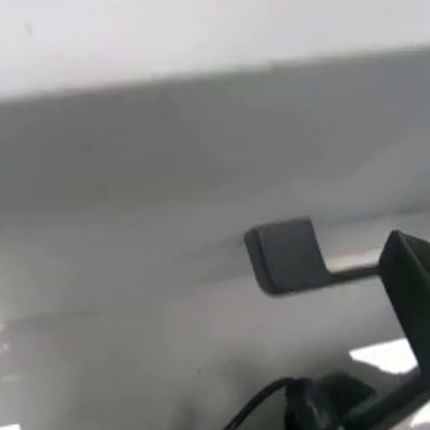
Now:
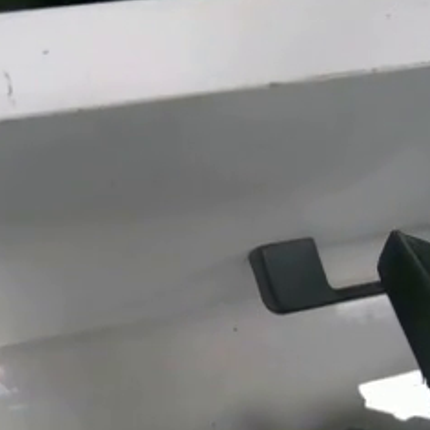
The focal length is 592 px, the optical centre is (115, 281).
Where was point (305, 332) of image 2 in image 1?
hidden
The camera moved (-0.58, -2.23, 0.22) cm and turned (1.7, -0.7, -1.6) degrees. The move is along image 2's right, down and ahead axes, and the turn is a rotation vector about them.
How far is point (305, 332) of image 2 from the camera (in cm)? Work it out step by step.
Same point in image 1: hidden, so can't triangulate
Depth ≈ 62.5 cm
